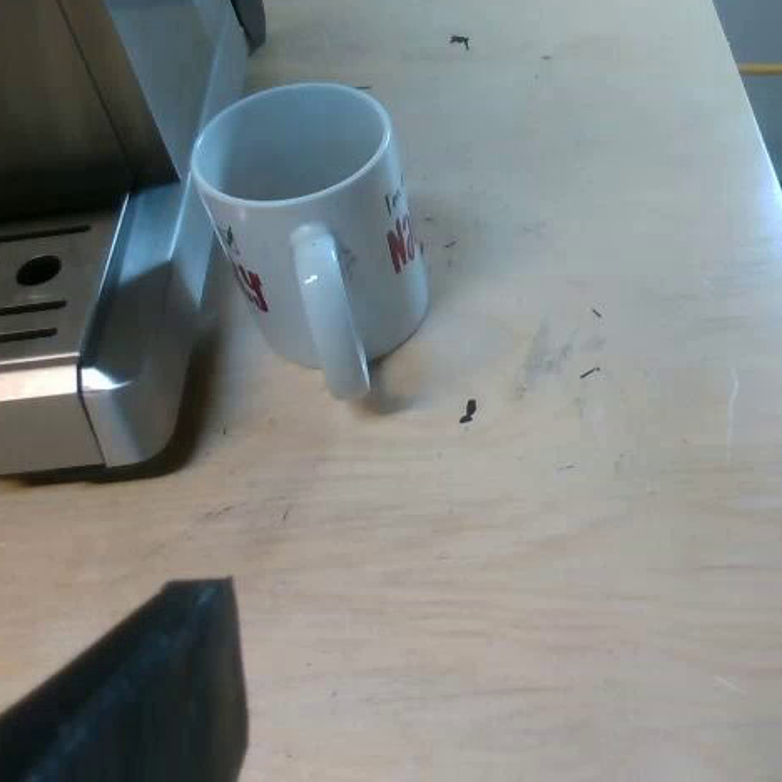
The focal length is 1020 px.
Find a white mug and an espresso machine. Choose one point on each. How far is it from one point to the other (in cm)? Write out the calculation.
White mug: pixel (296, 167), depth: about 45.7 cm
Espresso machine: pixel (102, 72), depth: about 43.3 cm
Difference in the image plane: about 8.3 cm
Depth difference = 45.7 - 43.3 = 2.4 cm
Distance = sqrt(difference in the image plane^2 + depth difference^2) = sqrt(8.3^2 + 2.4^2) = 8.6 cm
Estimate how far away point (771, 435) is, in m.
0.415
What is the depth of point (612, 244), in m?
0.498
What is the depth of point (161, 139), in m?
0.457
